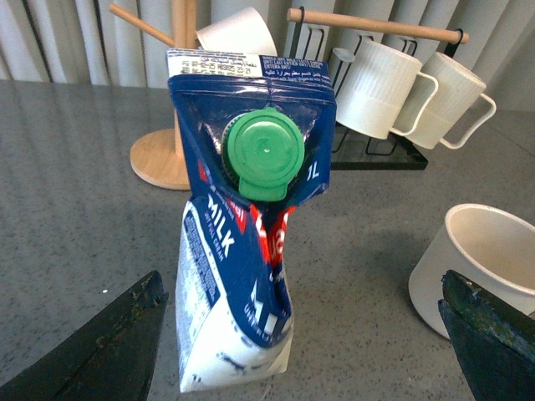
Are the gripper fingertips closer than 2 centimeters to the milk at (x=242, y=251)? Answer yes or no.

No.

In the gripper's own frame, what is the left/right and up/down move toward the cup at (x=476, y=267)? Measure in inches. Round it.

Right 5 inches, down 3 inches.

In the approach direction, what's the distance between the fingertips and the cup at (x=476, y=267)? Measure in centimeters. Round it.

10 centimeters.

